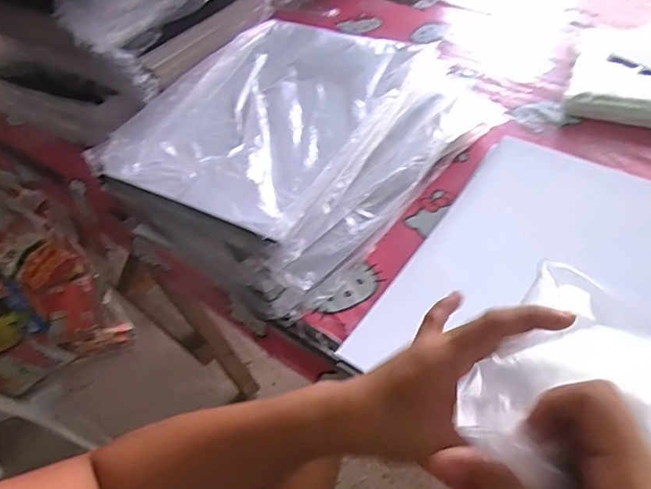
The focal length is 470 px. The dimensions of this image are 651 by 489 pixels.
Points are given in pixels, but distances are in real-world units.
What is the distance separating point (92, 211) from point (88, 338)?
1.790 ft

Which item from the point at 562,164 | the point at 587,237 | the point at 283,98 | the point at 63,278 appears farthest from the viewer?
the point at 63,278

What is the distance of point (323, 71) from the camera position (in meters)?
0.640

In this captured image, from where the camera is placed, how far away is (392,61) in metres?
0.642

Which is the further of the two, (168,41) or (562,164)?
(168,41)

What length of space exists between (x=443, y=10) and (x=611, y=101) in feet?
1.324

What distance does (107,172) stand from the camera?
559 millimetres

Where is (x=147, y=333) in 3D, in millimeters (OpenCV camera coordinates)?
(-540, 269, 1430)

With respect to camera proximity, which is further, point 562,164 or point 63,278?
point 63,278

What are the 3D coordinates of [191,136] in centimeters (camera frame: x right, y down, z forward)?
(-16.8, -13.5, 58.7)

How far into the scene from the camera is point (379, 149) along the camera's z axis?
0.553m

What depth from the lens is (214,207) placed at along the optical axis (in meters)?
0.500

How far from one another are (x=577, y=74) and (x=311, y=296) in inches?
20.39

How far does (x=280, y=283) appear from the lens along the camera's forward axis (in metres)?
0.482

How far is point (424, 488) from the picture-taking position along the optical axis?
112.8cm

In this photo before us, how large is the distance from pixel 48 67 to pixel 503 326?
0.774 meters

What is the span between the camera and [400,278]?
48.8 centimetres

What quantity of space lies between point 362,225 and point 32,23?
1.738 feet

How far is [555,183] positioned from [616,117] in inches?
7.14

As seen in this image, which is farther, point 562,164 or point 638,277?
point 562,164

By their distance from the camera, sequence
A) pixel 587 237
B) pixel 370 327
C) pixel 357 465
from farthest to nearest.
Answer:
pixel 357 465 > pixel 587 237 > pixel 370 327

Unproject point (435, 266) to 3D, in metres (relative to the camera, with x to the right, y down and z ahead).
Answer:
(0.117, 0.023, 0.501)

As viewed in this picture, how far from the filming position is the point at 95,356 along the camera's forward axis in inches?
43.30
